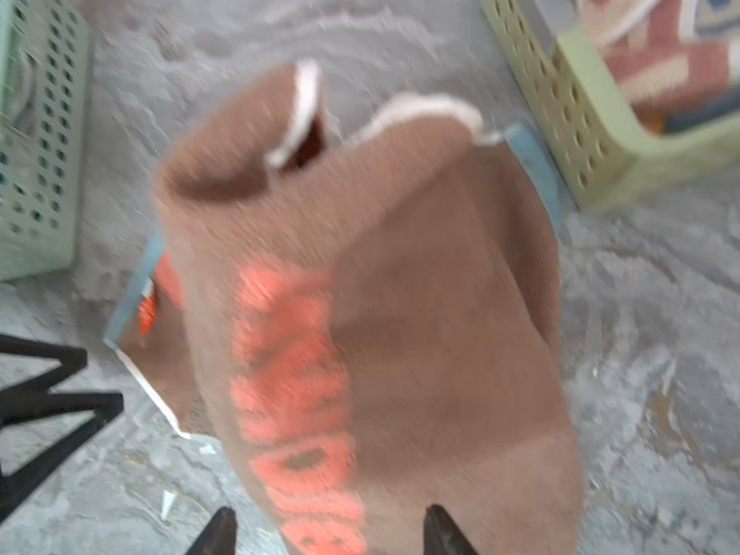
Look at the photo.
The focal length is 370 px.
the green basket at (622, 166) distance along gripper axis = 10.4 cm
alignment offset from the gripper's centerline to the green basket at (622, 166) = 12.6 cm to the right, then 6.9 cm up
